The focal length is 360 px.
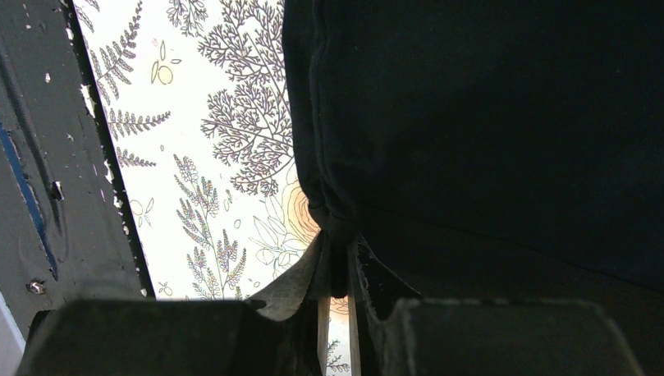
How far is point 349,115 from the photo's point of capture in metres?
0.14

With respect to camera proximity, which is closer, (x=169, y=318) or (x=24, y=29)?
(x=169, y=318)

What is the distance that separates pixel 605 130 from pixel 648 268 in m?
0.06

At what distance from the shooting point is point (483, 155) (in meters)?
0.13

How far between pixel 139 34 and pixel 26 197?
0.13m

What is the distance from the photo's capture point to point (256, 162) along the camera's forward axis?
15.5 cm

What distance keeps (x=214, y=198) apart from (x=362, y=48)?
0.10 metres

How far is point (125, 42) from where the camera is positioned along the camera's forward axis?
5.93 inches

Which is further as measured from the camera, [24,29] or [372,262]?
[24,29]

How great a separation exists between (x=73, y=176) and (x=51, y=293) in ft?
0.30

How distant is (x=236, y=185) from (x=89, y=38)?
8.8 cm

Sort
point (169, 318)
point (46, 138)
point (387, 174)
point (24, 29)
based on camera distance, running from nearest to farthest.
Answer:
point (169, 318) < point (387, 174) < point (24, 29) < point (46, 138)

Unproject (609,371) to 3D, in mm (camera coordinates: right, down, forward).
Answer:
(23, 15, 29)

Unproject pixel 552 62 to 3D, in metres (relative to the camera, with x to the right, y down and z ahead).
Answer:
(0.071, -0.040, 0.112)

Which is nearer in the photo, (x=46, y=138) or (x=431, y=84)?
(x=431, y=84)

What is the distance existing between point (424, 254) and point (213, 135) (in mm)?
104

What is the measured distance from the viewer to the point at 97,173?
18.2cm

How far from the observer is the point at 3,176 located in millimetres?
198

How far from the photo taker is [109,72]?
0.520 feet

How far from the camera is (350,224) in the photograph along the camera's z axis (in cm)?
14.6

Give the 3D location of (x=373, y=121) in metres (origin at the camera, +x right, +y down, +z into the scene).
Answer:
(0.016, -0.025, 0.134)

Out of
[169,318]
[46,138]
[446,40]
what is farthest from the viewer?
[46,138]

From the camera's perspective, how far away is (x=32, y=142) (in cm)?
18.5
